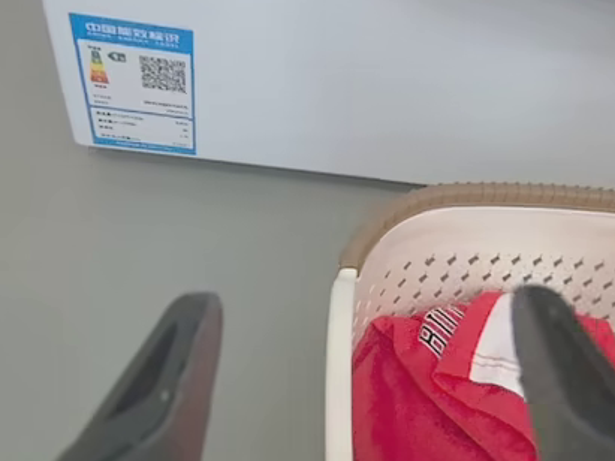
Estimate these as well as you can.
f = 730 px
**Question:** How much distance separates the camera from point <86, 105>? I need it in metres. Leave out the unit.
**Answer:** 0.510

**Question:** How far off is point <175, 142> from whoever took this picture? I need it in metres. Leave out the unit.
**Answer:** 0.533

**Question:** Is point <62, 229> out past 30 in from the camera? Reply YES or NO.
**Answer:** NO

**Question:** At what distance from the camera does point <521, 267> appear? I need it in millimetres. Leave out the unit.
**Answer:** 455

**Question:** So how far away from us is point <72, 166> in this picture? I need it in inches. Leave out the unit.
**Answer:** 21.5

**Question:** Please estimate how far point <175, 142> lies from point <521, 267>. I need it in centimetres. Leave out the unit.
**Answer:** 25.4

